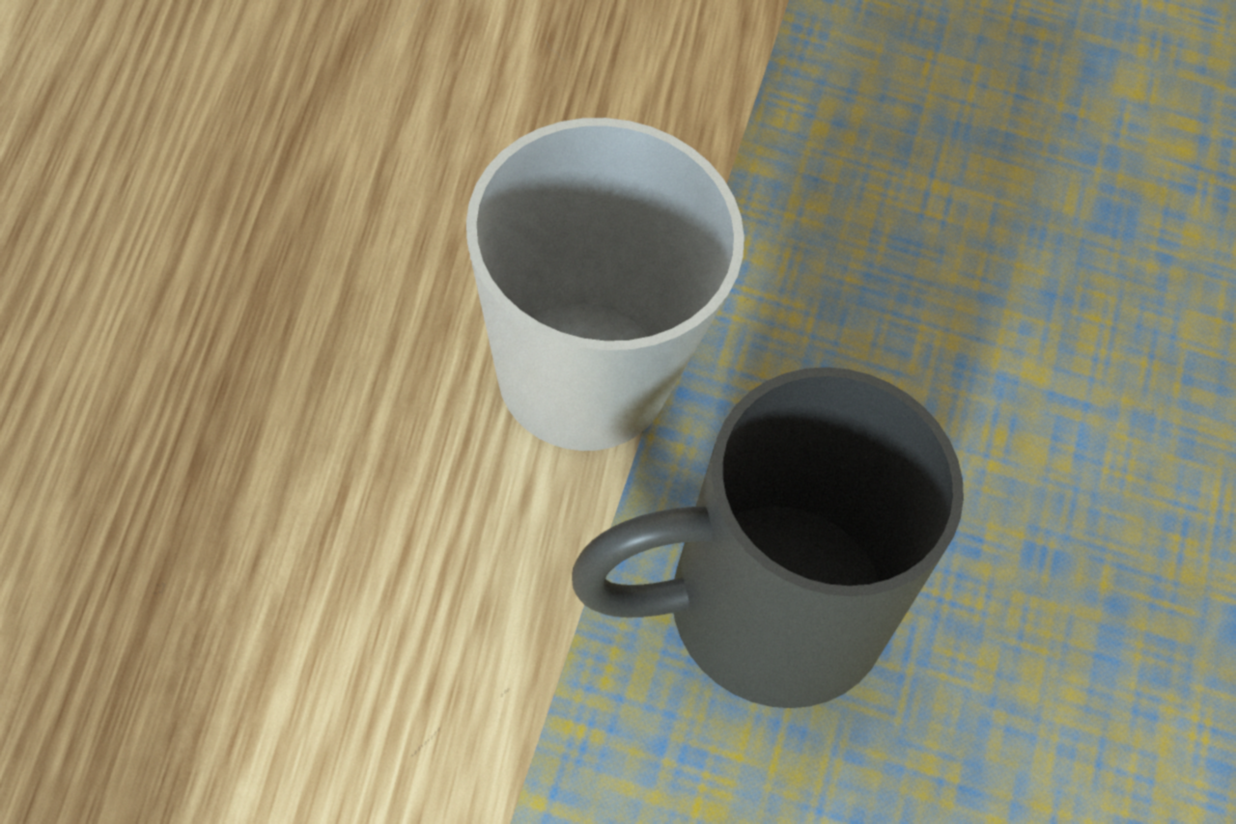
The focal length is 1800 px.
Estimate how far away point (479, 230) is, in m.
0.534
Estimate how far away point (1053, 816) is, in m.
0.550
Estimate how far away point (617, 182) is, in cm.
56.9
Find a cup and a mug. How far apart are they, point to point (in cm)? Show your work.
Cup: at (599, 272), depth ~ 60.3 cm
Mug: at (815, 512), depth ~ 58.6 cm
Offset in the image plane ~ 10.6 cm
Depth offset = 60.3 - 58.6 = 1.7 cm
Total distance = sqrt(offset in the image plane**2 + depth offset**2) = sqrt(10.6**2 + 1.7**2) = 10.7 cm
